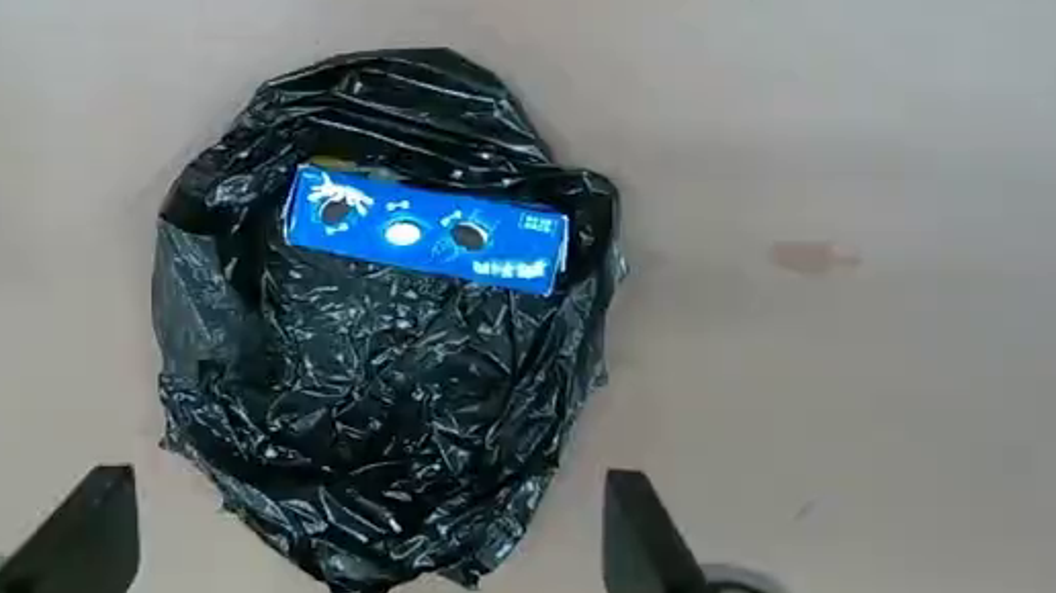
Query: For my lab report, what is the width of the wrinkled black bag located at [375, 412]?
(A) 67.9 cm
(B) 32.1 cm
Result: B
